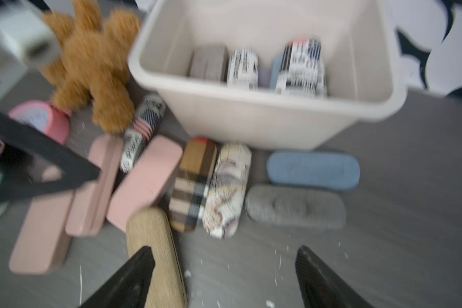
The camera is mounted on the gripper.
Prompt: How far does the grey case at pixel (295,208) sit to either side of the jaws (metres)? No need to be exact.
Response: right 0.10 metres

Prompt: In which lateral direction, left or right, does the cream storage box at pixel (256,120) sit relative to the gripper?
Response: right

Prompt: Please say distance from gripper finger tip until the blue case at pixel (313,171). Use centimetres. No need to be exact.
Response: 24 centimetres

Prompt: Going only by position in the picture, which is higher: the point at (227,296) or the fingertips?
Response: the fingertips

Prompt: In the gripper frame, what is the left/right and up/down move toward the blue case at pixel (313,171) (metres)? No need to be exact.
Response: right 0.14 metres, down 0.06 metres

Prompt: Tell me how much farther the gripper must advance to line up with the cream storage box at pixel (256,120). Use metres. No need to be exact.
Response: 0.19 metres

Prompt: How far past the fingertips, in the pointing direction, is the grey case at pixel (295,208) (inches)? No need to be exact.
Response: 6 inches

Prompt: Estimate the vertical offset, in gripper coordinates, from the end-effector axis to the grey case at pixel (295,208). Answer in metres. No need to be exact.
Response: down 0.10 metres

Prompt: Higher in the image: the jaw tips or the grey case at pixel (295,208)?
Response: the grey case at pixel (295,208)

